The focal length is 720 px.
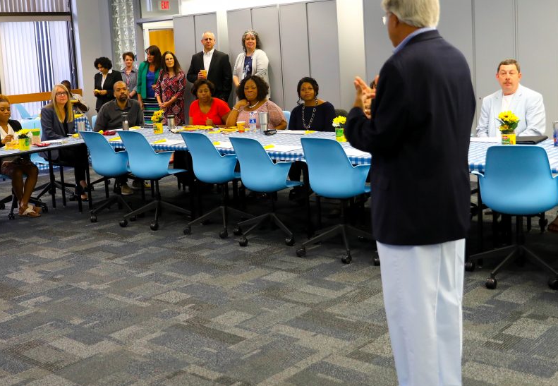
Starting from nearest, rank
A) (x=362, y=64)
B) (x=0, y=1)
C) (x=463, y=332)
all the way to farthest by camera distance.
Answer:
1. (x=463, y=332)
2. (x=362, y=64)
3. (x=0, y=1)

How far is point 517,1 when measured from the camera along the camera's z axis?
7788 mm

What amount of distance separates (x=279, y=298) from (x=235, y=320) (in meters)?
0.43

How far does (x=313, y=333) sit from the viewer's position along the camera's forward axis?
3.94m

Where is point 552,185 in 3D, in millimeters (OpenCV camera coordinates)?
(1665, -47, 4430)

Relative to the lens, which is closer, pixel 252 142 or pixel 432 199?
pixel 432 199

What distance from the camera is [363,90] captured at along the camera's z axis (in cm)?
274

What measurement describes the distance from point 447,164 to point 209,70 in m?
7.95

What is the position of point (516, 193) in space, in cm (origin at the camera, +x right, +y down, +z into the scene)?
(147, 0, 451)

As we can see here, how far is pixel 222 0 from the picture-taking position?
36.8 ft

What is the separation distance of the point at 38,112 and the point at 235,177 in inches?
310

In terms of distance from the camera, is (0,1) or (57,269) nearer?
(57,269)

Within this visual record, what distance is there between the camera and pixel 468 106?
2670 millimetres

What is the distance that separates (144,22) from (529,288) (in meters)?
9.57

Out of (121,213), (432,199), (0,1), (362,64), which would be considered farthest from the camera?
(0,1)

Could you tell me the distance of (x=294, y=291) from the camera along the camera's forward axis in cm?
466

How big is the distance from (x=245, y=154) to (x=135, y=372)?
2.62 meters

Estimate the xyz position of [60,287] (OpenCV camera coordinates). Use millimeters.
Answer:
(-1528, 660, 5019)

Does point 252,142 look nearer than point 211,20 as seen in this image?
Yes

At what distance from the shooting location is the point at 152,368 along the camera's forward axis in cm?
358

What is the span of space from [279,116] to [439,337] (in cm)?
485

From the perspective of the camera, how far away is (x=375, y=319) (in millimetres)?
4103

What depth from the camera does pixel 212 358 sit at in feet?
12.0
